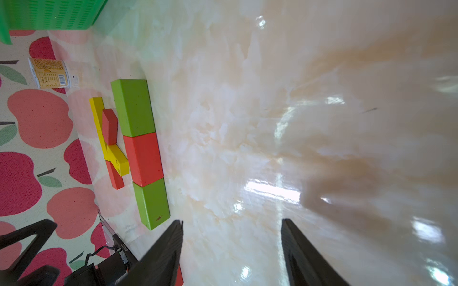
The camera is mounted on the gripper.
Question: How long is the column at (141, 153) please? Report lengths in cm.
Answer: Maybe 17.9 centimeters.

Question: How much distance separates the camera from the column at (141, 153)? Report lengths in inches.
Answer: Approximately 7.7 inches.

